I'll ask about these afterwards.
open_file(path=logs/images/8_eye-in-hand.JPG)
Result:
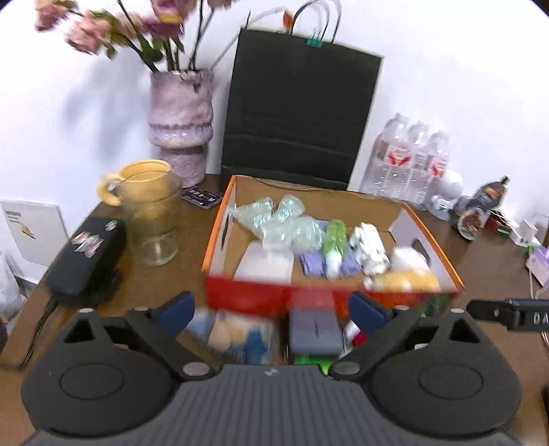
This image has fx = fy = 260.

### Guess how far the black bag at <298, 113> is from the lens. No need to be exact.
In camera coordinates, the black bag at <298, 113> has a depth of 16 in.

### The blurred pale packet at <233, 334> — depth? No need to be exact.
The blurred pale packet at <233, 334> is at a depth of 10 in.

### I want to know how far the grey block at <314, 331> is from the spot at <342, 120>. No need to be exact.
The segment joining the grey block at <314, 331> and the spot at <342, 120> has a length of 14 in.

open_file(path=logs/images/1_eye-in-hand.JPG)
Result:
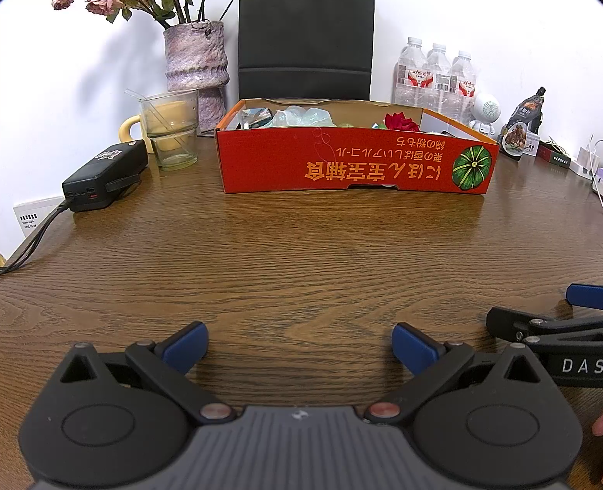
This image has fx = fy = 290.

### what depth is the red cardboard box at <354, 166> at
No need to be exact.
Relative to the camera, the red cardboard box at <354, 166> sits at a depth of 11 in.

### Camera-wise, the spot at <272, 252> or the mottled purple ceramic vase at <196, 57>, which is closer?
Comparing the spot at <272, 252> and the mottled purple ceramic vase at <196, 57>, the smaller distance from the camera belongs to the spot at <272, 252>.

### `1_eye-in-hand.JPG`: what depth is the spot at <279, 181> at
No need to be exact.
The camera sees the spot at <279, 181> at a depth of 12 in.

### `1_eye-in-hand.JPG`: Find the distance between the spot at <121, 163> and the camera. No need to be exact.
Along the camera's viewing axis, the spot at <121, 163> is 12 in out.

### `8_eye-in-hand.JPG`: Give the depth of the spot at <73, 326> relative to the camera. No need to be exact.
From where the picture was taken, the spot at <73, 326> is about 3 in away.

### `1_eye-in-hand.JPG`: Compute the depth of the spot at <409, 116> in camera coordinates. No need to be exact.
The scene depth at the spot at <409, 116> is 18 in.

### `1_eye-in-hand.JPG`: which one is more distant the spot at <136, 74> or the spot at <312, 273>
Given the spot at <136, 74> and the spot at <312, 273>, the farther one from the lens is the spot at <136, 74>.

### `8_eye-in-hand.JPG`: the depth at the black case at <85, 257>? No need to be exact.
The camera sees the black case at <85, 257> at a depth of 10 in.

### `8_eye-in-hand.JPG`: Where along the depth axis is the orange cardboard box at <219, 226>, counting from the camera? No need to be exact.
Looking through the camera, the orange cardboard box at <219, 226> is about 12 in away.

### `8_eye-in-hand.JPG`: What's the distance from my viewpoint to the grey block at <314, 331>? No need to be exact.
The camera is separated from the grey block at <314, 331> by 10 in.

